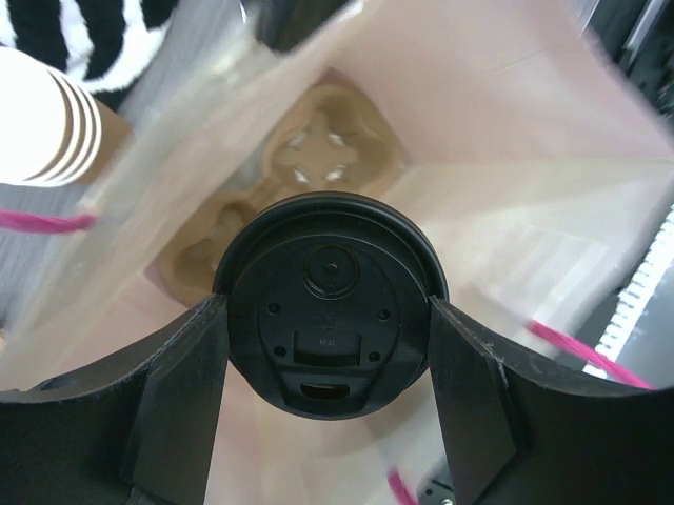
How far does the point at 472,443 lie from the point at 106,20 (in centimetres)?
43.7

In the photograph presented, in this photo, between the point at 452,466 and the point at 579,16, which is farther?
the point at 579,16

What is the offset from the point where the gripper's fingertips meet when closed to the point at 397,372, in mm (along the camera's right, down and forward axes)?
(25, 25, 2)

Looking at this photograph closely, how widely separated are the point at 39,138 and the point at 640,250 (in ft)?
1.66

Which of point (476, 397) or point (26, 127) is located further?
point (26, 127)

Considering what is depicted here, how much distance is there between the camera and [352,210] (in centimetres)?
14.0

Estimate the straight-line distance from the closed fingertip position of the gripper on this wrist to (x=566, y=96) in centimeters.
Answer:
14.9

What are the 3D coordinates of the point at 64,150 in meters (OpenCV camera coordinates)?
(-0.189, -0.072, 0.283)

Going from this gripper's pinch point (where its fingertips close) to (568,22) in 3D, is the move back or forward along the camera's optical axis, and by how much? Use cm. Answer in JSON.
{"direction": "forward", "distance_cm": 2.1}

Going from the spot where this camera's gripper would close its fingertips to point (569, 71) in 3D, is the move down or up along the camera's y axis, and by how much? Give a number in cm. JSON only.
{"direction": "up", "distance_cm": 10.0}

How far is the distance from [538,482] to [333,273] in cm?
8.5

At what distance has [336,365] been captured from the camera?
15.2cm

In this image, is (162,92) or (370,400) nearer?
(370,400)

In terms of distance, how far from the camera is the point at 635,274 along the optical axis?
0.39 m

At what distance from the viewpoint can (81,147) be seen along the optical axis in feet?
0.98

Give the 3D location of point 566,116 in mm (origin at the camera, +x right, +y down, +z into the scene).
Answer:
(110, -67, 197)

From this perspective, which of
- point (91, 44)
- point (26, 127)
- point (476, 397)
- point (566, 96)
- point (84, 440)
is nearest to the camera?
point (84, 440)

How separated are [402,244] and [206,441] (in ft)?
0.28

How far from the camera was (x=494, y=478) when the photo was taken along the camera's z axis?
0.285 ft

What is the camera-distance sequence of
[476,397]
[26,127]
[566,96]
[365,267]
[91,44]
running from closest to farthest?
[476,397], [365,267], [566,96], [26,127], [91,44]

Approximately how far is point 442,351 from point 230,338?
0.242 feet

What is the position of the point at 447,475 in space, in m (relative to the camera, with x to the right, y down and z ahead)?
(0.108, 0.219, 0.407)

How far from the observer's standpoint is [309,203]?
5.46 inches

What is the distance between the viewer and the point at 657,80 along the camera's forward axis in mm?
376

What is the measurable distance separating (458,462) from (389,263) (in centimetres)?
6.1

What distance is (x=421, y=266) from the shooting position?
5.75 inches

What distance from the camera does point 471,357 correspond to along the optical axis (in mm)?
101
